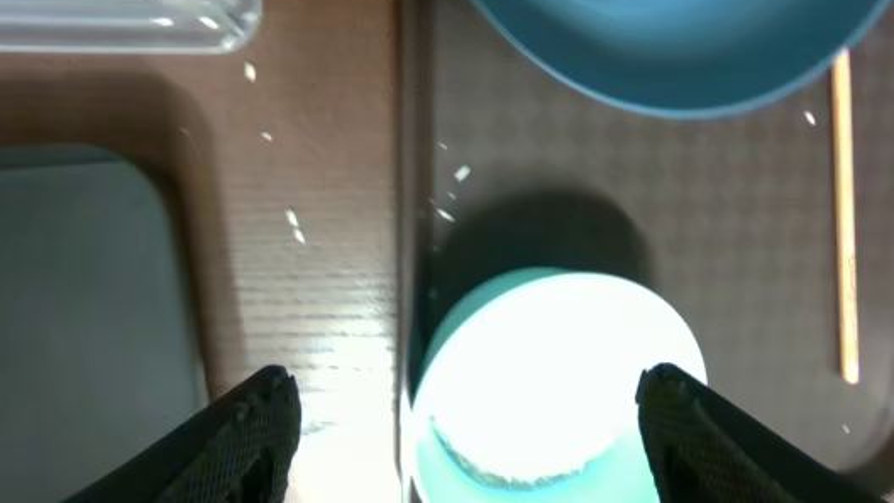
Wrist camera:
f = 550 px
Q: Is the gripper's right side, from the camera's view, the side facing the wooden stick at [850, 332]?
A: yes
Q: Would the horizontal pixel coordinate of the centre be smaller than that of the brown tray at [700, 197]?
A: yes
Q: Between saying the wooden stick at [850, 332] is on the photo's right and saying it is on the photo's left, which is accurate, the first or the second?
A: the first
